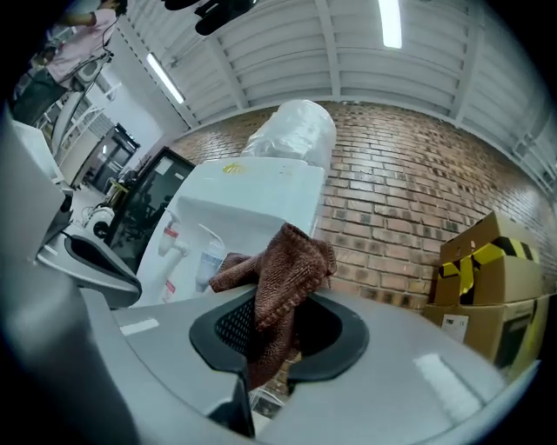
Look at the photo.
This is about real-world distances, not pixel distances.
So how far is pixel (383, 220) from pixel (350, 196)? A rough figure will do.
0.19 meters.
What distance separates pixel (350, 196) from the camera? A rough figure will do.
0.59 meters.
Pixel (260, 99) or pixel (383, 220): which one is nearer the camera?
Pixel (383, 220).
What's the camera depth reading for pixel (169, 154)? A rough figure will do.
0.61 meters.
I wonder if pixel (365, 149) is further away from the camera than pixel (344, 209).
Yes.
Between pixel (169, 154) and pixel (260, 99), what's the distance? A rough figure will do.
1.98 meters.
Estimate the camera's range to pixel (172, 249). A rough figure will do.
0.22 meters.
